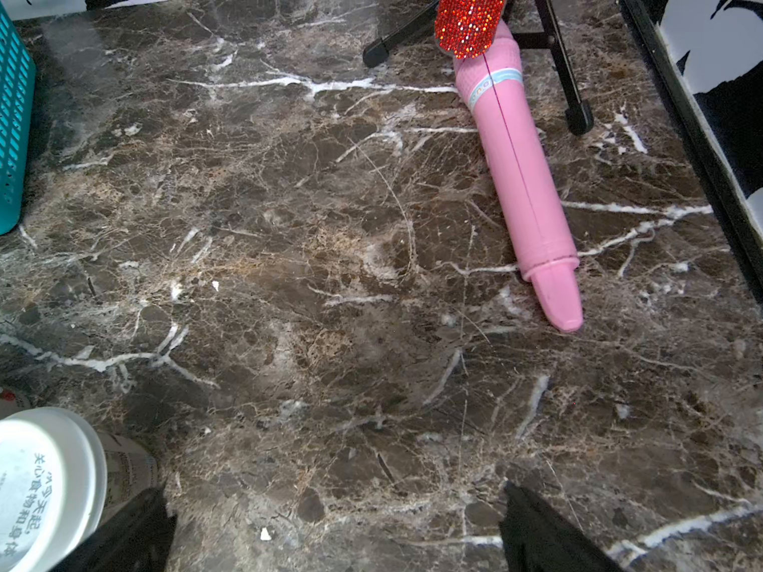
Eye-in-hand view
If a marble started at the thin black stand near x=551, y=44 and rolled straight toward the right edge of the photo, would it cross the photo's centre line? no
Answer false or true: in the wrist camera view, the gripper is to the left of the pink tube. true
